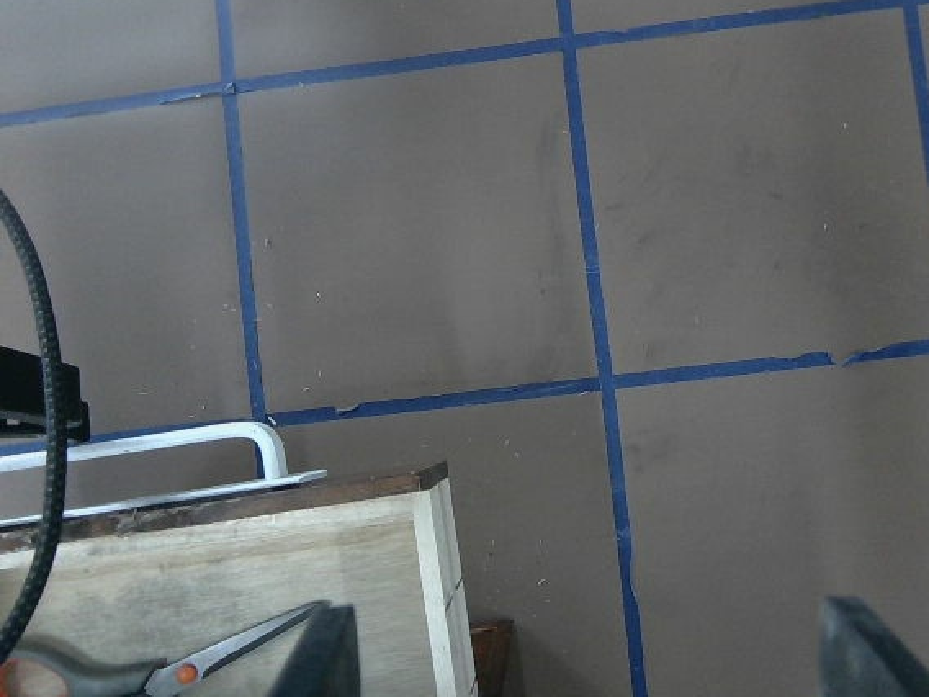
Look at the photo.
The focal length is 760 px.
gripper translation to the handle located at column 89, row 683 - 25 cm to the left; 15 cm down; 22 cm forward
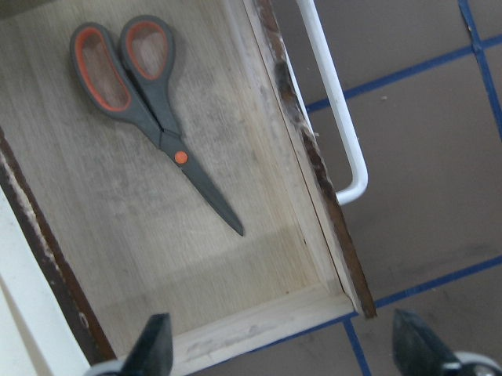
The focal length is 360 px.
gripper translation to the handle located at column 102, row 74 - 13 cm to the left; 13 cm up; 13 cm forward
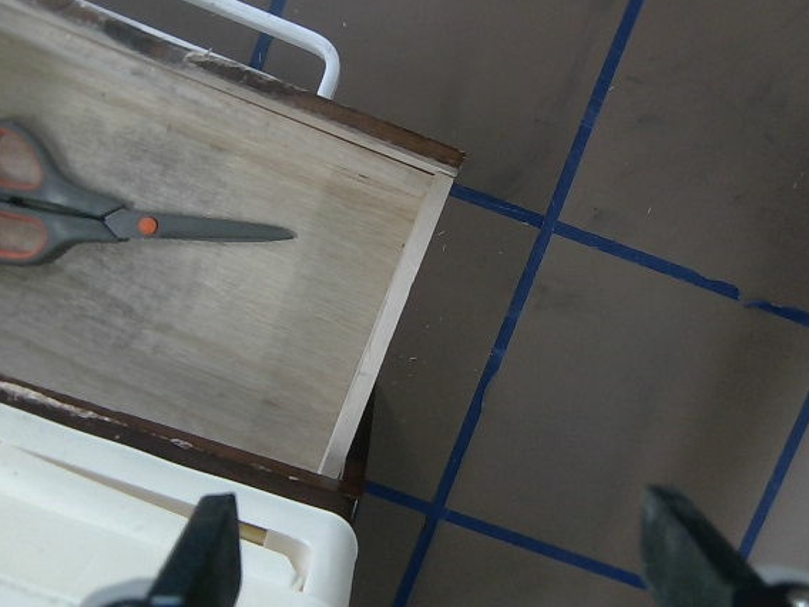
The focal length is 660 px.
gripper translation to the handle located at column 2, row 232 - 23 cm to the left; 5 cm up; 22 cm forward
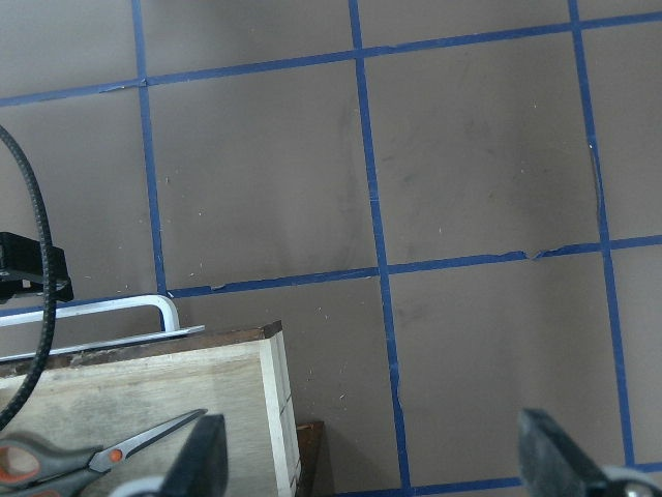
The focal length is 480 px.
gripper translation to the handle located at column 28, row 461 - 27 cm to the left; 14 cm down; 22 cm forward
